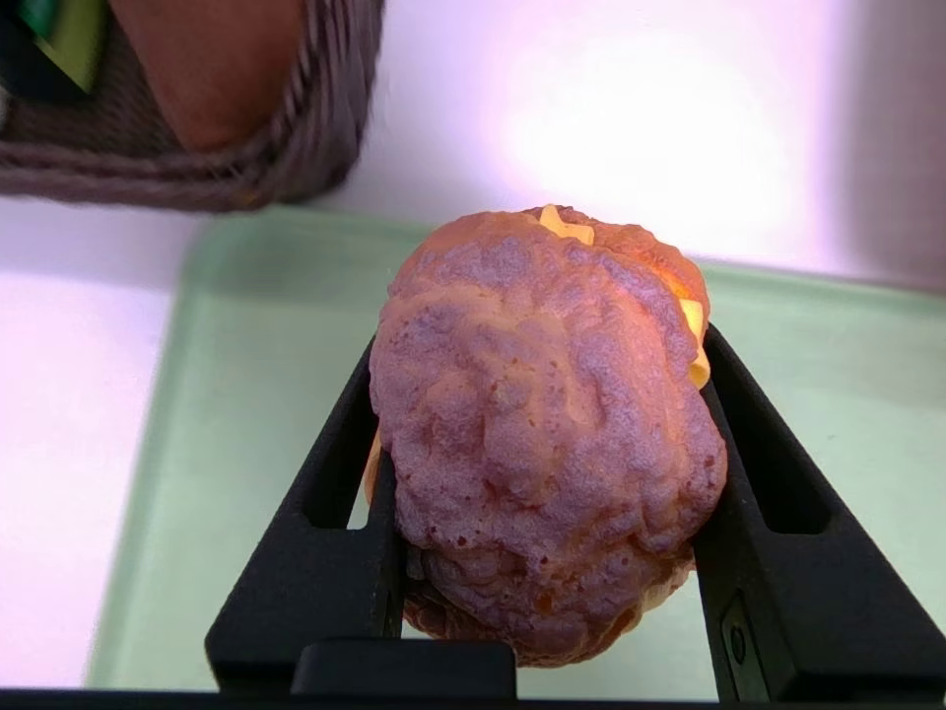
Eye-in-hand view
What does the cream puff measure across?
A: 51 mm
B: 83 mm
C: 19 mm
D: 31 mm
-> A
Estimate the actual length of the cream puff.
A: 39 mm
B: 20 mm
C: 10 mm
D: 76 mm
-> D
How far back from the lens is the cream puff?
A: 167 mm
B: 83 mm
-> B
